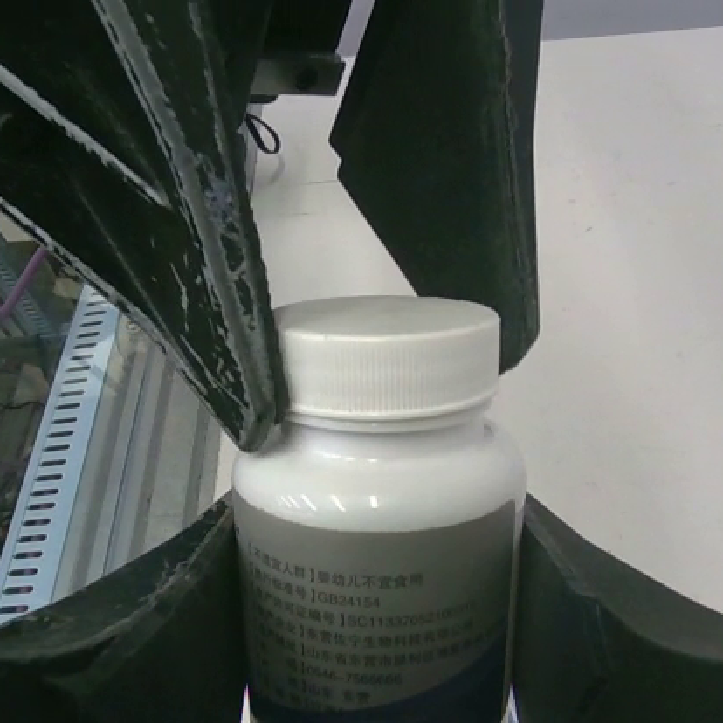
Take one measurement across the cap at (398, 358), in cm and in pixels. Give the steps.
Real span: about 3.3 cm
Opposite edges: (283, 358), (498, 358)
Apparent span = 498 - 283 = 215 px
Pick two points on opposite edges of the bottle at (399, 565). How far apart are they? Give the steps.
Real span: about 4.5 cm
Opposite edges: (240, 565), (516, 565)
Apparent span = 516 - 240 = 276 px
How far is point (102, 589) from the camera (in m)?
0.09
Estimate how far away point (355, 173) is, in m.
0.15
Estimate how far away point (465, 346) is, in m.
0.10
